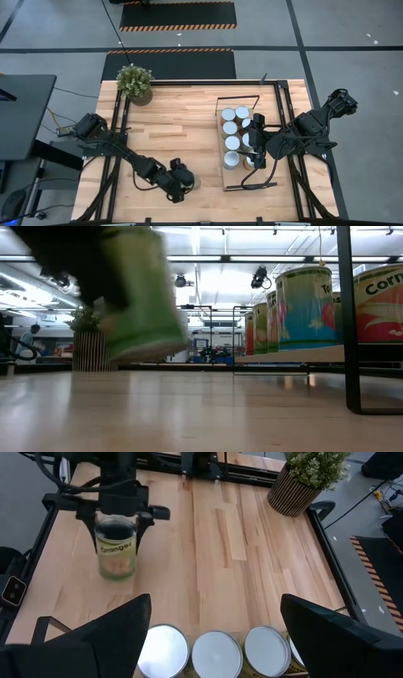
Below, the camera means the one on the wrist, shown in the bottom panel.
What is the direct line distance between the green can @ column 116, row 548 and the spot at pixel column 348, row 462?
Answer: about 371.2 centimetres
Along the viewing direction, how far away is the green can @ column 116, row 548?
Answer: about 34.9 centimetres
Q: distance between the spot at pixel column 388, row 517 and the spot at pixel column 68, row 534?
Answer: about 312.8 centimetres
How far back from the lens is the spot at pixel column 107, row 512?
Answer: about 30.4 centimetres
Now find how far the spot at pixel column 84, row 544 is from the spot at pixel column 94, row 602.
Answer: about 14.3 centimetres
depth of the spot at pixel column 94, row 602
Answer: about 39.9 centimetres
